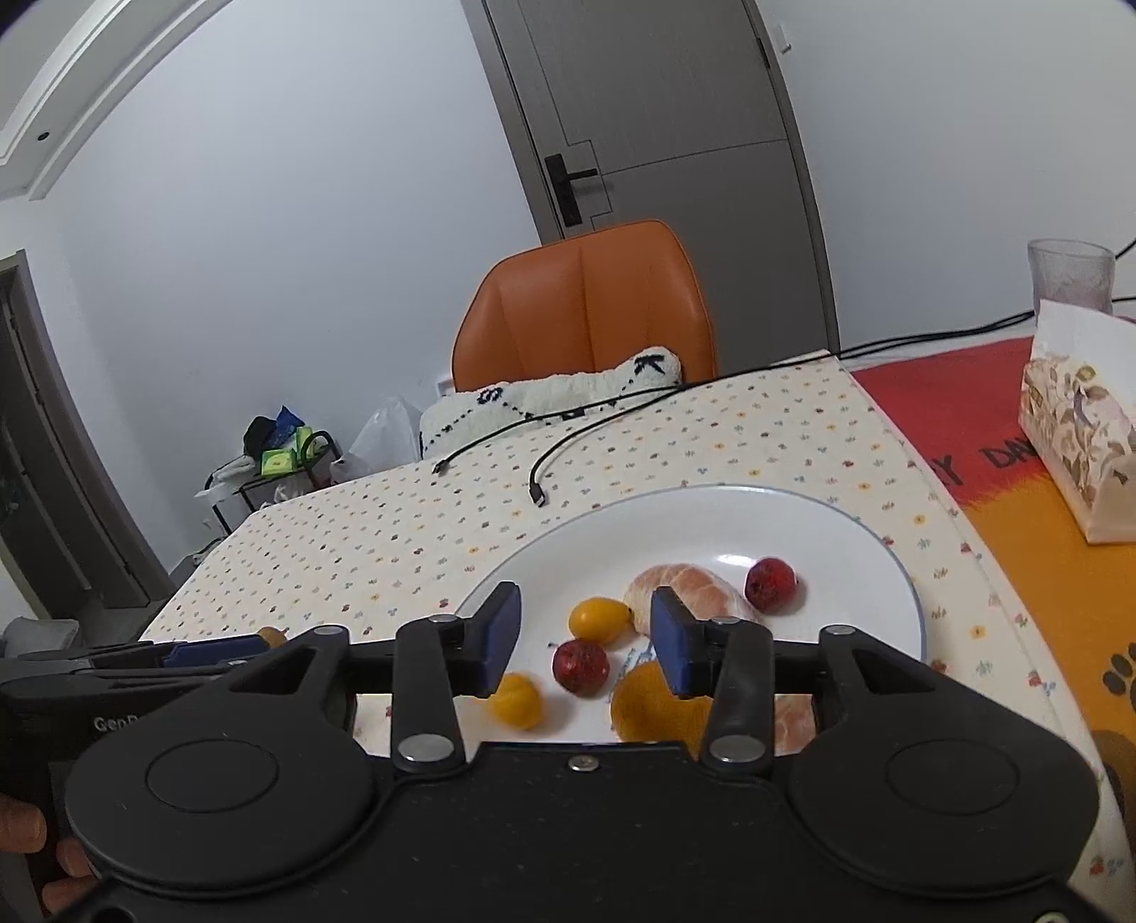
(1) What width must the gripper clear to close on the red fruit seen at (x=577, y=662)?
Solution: 2.5 centimetres
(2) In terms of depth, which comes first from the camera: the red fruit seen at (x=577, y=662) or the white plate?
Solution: the red fruit
